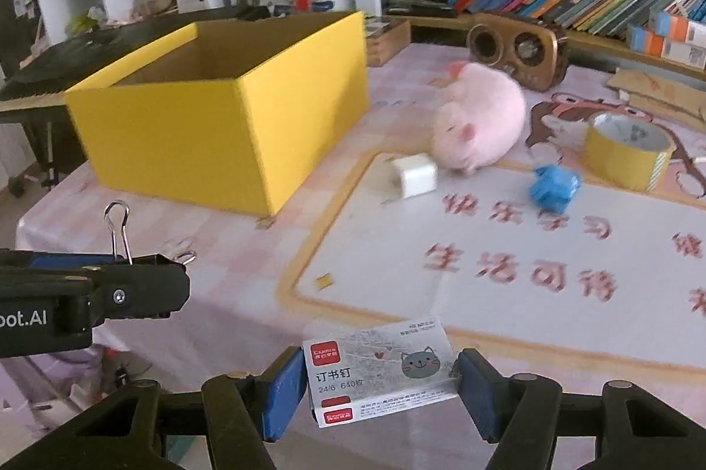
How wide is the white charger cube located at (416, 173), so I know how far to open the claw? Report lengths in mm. 33 millimetres
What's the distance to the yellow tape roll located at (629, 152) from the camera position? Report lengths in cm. The depth is 32.4 centimetres.
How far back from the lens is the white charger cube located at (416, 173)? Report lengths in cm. It's about 33.0 centimetres away.
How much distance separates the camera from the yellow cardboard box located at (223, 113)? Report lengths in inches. Roughly 10.8 inches from the viewpoint.
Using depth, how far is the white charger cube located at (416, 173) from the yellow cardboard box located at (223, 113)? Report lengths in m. It comes to 0.151 metres.
